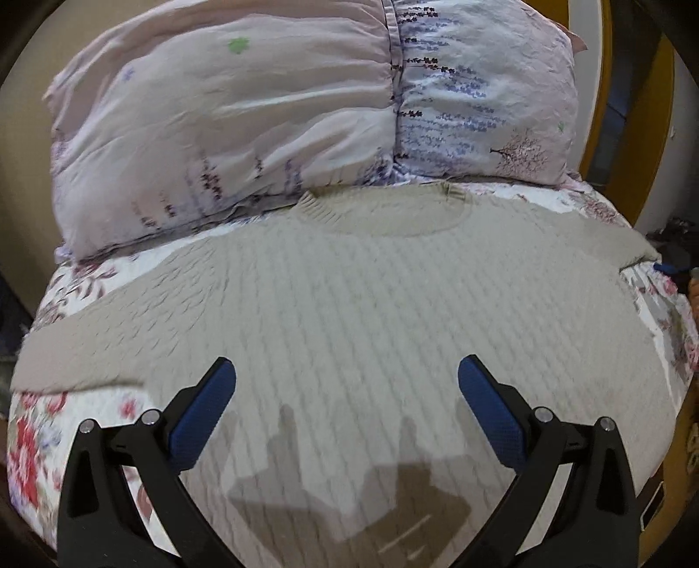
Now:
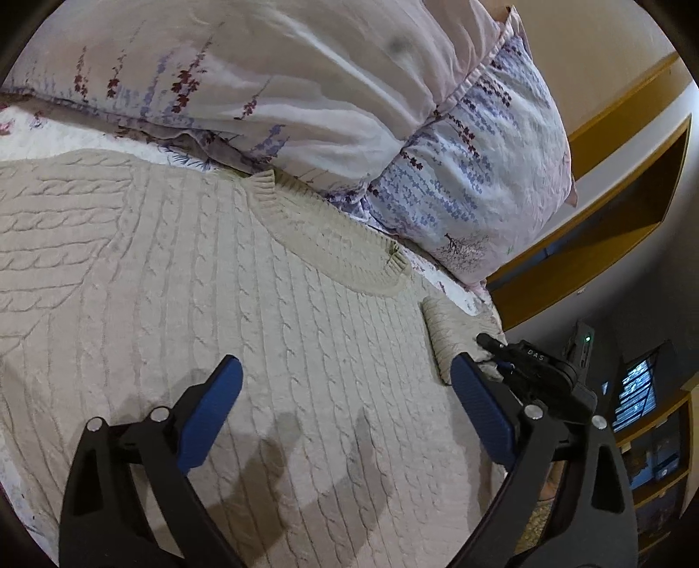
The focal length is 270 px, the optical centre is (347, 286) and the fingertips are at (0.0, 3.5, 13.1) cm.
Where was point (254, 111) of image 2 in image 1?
[263, 166]
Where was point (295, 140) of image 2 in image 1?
[305, 162]
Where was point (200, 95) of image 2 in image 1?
[224, 180]
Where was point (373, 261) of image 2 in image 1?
[430, 207]
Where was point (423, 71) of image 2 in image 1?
[346, 53]
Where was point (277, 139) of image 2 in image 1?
[294, 170]
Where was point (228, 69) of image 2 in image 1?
[227, 155]
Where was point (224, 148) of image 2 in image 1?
[270, 199]
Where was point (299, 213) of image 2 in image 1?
[345, 207]
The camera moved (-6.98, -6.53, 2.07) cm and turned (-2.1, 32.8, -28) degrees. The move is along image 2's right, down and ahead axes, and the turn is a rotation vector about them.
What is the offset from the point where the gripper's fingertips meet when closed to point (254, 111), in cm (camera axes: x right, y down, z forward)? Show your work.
Same point in image 1: (263, 166)
Lens distortion: too large to triangulate
Estimated depth ≈ 16.9 cm
Right of the camera ≈ -7.3 cm
Down from the camera ≈ -13.6 cm
Offset = (right, down, depth) - fingertips = (-7.3, -13.6, 16.9) - (0.0, 3.5, 13.1) = (-7.3, -17.1, 3.8) cm
Between the fingers? no
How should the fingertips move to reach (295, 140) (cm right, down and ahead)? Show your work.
Same point in image 1: (305, 162)
Lens distortion: too large to triangulate
Estimated depth ≈ 20.5 cm
Right of the camera ≈ -4.5 cm
Down from the camera ≈ -12.6 cm
Offset = (right, down, depth) - fingertips = (-4.5, -12.6, 20.5) - (0.0, 3.5, 13.1) = (-4.5, -16.1, 7.4) cm
Between the fingers? no
